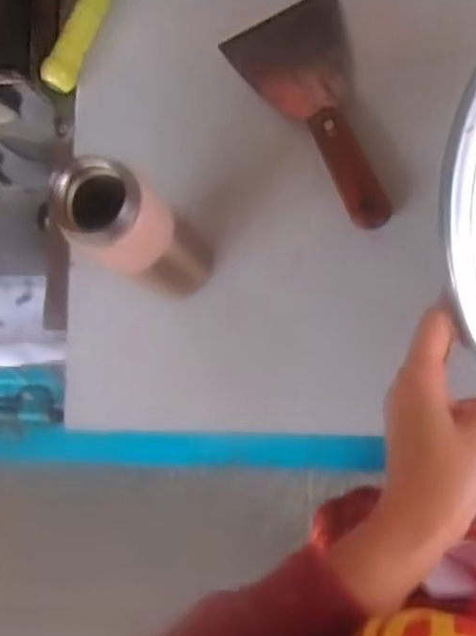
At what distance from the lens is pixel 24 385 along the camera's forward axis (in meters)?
0.90

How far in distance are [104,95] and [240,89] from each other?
0.332ft

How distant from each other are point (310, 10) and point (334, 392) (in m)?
0.29

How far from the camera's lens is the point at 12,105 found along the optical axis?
640 millimetres

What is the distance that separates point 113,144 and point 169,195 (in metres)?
0.06

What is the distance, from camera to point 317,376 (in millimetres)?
566

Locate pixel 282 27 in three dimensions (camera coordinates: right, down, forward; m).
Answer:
(0.035, -0.216, 0.595)

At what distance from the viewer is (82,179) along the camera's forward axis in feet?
1.45

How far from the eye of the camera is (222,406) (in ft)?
1.88

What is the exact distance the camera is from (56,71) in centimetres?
60.8

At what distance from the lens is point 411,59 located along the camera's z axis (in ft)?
1.85

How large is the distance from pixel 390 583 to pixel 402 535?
0.02 metres

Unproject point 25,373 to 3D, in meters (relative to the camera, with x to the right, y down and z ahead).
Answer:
(-0.246, 0.068, 0.908)

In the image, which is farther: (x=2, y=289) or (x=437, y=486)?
(x=2, y=289)

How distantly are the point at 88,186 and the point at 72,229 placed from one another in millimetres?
25

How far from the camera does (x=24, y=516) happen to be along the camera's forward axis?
1.44m

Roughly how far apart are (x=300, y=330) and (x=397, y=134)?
0.16 meters

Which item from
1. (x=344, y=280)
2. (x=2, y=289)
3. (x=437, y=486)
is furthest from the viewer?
(x=2, y=289)

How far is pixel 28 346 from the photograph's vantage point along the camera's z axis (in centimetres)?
86.7

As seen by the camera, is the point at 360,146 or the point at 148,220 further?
the point at 360,146

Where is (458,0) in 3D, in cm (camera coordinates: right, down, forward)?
(16.1, -22.7, 56.3)

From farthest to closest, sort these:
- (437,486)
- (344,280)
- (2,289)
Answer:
(2,289) > (344,280) > (437,486)

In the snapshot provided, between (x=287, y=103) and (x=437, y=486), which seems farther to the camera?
(x=287, y=103)
